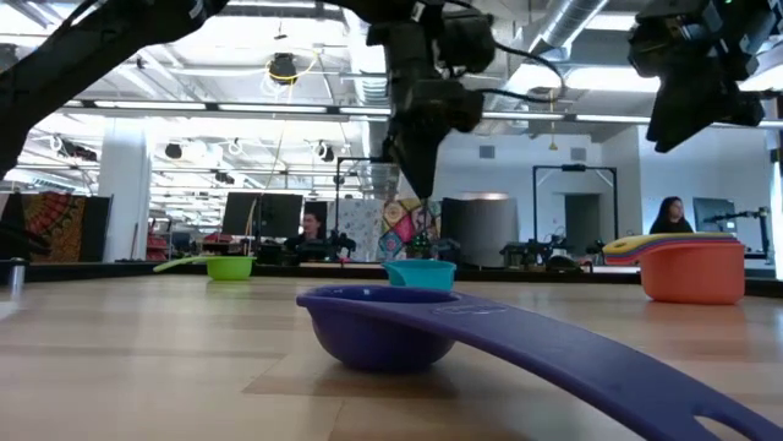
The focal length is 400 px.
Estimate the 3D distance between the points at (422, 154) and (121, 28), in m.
0.334
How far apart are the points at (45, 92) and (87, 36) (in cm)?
6.8
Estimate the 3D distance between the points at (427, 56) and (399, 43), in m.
0.036
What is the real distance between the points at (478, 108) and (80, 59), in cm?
41.7
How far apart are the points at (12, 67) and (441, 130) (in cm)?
42.2
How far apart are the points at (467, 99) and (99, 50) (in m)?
0.371
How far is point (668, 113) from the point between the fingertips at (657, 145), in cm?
3.3
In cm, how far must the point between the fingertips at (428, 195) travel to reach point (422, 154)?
4.7
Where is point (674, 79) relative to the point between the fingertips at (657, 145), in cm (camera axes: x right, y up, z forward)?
0.5, 6.0, -1.6
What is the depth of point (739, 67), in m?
0.376
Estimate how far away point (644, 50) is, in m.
0.424
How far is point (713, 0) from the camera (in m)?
0.312
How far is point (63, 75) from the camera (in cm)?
38.9
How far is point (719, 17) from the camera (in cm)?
32.0
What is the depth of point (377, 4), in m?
0.474
